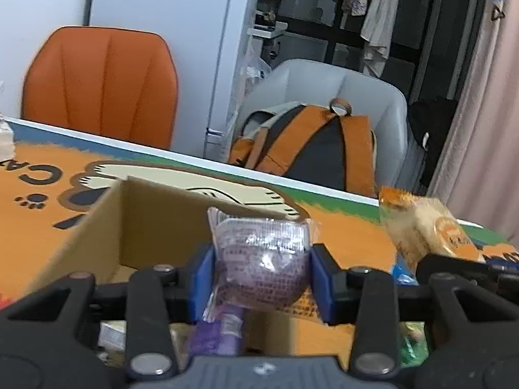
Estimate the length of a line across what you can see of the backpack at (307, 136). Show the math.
True size ≈ 34.6 cm
Endpoints: (245, 121), (374, 152)
Size in the image = sqrt((374 - 245)^2 + (152 - 121)^2) = 133 px
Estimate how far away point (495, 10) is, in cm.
136.9
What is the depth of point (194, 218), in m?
0.330
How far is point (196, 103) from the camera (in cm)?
123.2
